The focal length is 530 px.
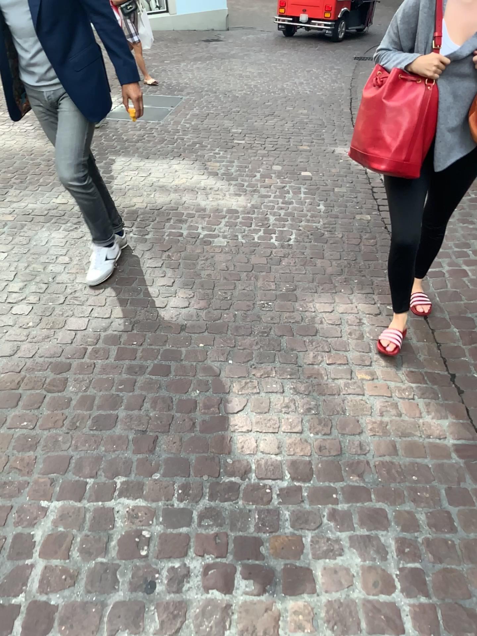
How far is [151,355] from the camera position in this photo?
2293 mm

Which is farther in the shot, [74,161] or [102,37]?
[74,161]

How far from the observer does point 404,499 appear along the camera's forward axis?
1702mm

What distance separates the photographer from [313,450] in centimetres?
187

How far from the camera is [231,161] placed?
450cm

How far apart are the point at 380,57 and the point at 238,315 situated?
126 centimetres

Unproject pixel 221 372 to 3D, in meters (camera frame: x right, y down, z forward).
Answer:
(-0.07, 0.26, 2.20)

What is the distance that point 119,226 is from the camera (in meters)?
3.00

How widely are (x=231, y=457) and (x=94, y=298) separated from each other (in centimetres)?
124

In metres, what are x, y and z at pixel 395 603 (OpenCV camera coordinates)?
(0.43, 0.79, 1.42)

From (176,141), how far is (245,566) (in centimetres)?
421

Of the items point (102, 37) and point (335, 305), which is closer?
point (102, 37)

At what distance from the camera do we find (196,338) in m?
2.40

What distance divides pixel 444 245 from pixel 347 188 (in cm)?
114

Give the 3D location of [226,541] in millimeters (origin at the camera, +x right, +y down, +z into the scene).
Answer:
(-34, 682, 1562)

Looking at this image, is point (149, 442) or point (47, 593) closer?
point (47, 593)

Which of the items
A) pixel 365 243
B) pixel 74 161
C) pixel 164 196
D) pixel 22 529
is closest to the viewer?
pixel 22 529

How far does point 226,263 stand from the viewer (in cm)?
301

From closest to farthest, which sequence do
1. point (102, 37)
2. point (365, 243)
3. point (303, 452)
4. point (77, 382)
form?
point (303, 452)
point (77, 382)
point (102, 37)
point (365, 243)

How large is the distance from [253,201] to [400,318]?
1799 millimetres

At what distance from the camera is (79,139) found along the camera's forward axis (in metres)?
2.49

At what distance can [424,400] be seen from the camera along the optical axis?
2.09m

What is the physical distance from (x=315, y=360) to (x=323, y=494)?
69 cm
